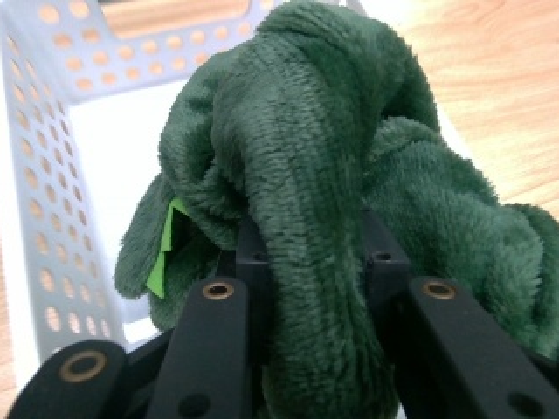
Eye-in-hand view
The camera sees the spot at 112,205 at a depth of 8.1 in.
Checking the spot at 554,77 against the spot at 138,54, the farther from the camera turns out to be the spot at 554,77.
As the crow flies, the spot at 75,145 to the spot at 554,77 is 13.1 in.
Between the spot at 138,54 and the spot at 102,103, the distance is 1.6 in.
